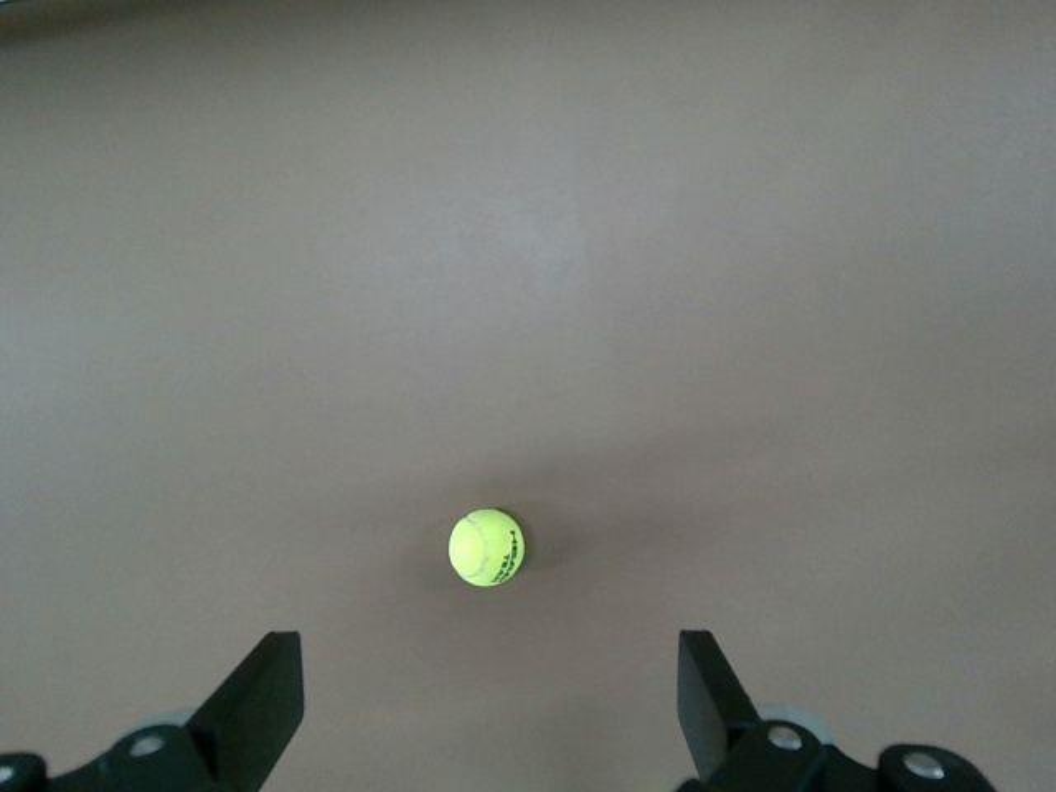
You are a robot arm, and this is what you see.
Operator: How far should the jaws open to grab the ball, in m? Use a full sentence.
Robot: The physical width of the ball comes out to 0.068 m.
